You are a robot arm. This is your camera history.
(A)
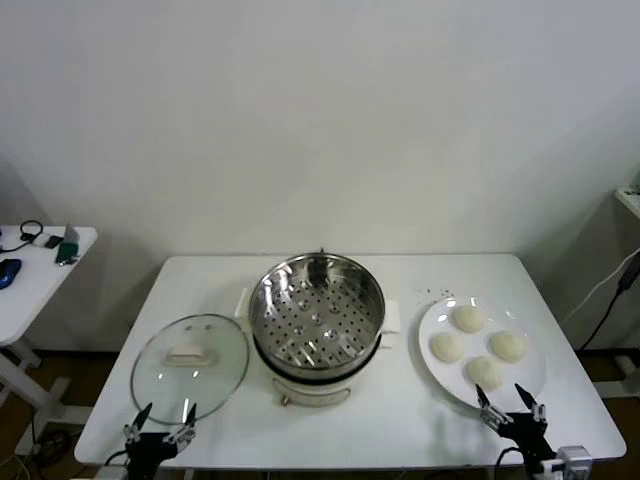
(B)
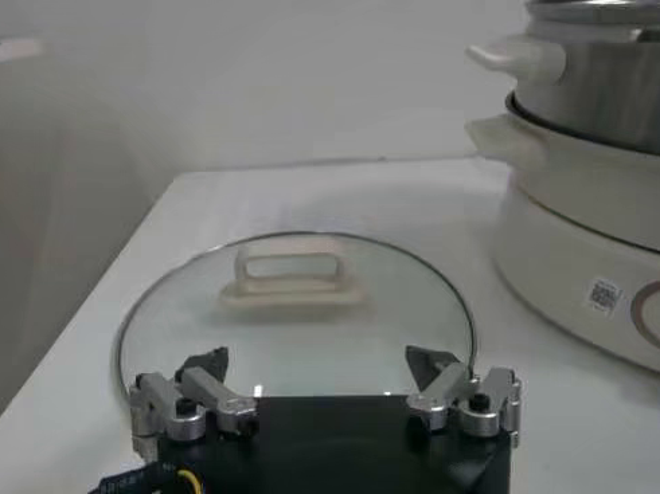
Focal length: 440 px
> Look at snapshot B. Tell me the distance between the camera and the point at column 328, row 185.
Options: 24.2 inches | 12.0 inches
24.2 inches
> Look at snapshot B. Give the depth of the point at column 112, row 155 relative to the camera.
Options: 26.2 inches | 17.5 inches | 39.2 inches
26.2 inches
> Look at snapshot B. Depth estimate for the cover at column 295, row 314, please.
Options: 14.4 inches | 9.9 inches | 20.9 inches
14.4 inches
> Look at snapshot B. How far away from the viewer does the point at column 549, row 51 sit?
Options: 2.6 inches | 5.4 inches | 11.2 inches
11.2 inches
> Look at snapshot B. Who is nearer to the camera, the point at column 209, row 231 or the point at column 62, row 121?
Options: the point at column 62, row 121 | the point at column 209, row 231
the point at column 209, row 231
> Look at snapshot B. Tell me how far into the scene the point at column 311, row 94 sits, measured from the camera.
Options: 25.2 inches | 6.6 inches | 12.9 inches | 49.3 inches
25.2 inches
